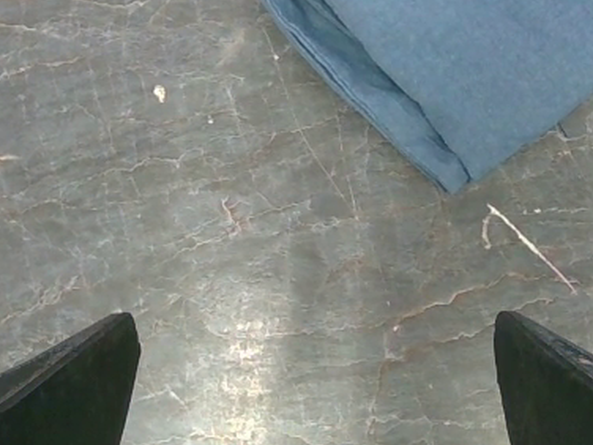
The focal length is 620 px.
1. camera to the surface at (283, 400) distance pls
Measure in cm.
Roughly 34.0 cm.
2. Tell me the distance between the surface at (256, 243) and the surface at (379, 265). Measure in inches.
Roughly 2.8 in.
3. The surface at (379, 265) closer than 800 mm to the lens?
Yes.
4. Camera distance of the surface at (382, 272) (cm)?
Roughly 34.5 cm.
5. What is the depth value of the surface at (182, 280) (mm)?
Roughly 353 mm.
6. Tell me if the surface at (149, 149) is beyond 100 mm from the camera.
Yes.
